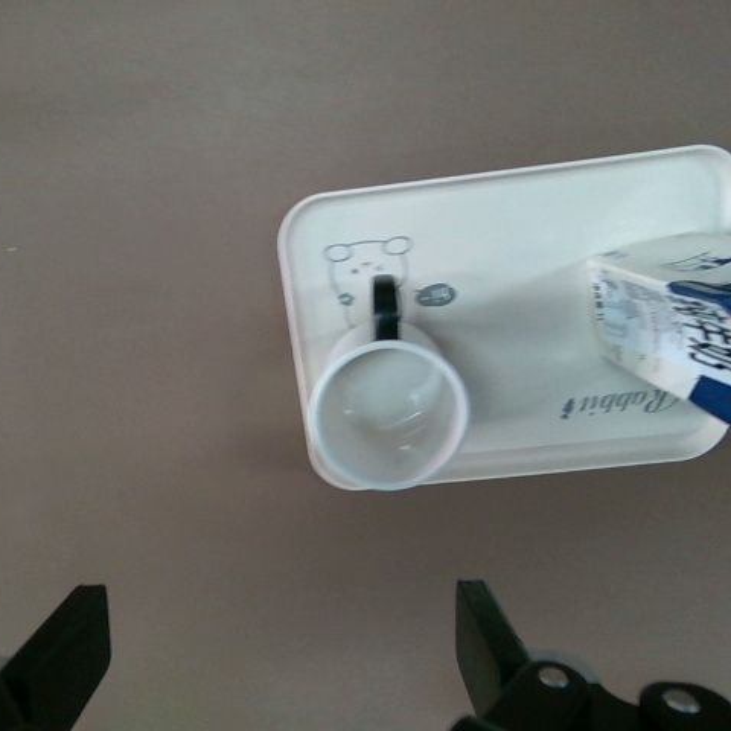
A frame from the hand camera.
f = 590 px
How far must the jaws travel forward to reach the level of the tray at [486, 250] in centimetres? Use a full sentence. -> The axial distance from the jaws to the tray at [486, 250] is 25.2 centimetres.
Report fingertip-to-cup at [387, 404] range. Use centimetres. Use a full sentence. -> Distance from the claw tips to the cup at [387, 404] is estimated at 28.5 centimetres.
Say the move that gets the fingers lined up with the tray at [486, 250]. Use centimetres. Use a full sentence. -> Before approaching the tray at [486, 250], the arm must first move 12.2 centimetres right and 12.4 centimetres up.
